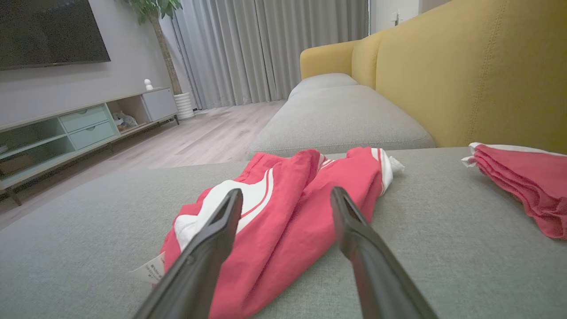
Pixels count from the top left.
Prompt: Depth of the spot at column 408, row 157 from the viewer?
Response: 39.4 centimetres

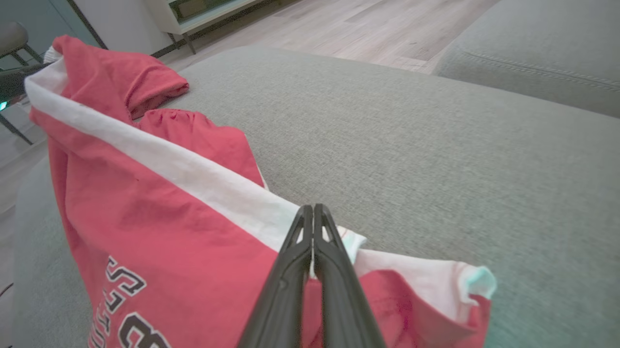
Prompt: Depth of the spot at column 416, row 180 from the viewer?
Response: 16.2 centimetres

